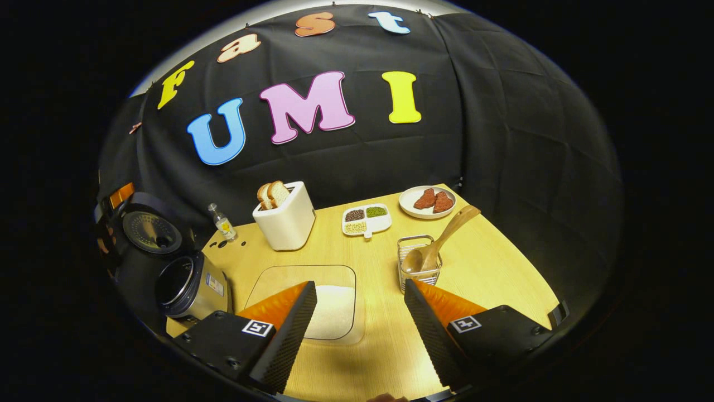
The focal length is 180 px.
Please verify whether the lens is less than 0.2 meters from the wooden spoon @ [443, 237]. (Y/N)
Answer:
N.
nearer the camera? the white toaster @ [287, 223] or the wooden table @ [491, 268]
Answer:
wooden table
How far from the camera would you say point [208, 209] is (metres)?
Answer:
0.546
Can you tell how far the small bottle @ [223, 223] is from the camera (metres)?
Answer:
0.583
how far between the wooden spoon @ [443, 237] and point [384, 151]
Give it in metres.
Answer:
0.601
